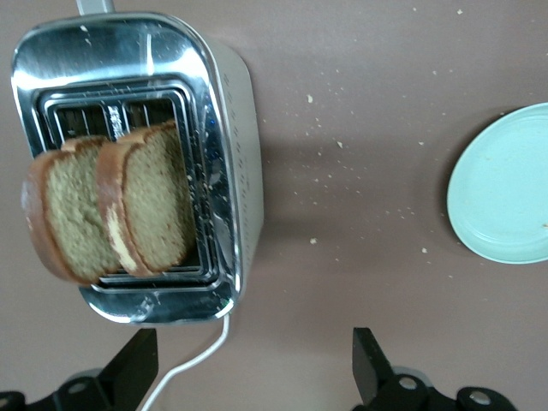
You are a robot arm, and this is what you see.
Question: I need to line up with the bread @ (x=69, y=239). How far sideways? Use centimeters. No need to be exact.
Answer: It comes to 13 cm to the left.

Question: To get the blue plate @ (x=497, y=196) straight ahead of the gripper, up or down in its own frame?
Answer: Go up.

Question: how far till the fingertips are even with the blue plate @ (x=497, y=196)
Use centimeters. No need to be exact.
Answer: Roughly 25 cm ahead of the tips.

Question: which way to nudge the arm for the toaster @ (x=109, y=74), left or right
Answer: From what I can see, left.

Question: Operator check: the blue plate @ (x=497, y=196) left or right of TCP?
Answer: Easy: right.

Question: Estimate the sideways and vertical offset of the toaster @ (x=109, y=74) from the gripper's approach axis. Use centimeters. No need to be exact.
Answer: It's 10 cm to the left and 15 cm up.

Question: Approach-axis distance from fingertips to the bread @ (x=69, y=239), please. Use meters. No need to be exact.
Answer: 0.07 m ahead.

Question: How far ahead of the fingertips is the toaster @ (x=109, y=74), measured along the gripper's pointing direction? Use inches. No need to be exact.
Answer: 3 in forward.

